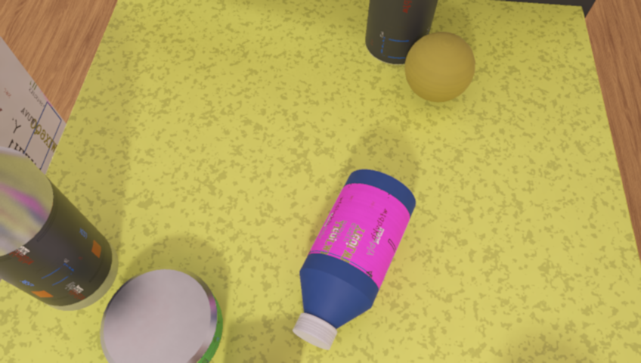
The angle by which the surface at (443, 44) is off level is 8°.
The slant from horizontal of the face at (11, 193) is 63°.
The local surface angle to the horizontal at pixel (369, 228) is 12°.
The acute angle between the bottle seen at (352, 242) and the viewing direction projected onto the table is 25°.
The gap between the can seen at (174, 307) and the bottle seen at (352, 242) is 56 mm.
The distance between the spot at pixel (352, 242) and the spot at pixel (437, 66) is 191 mm.
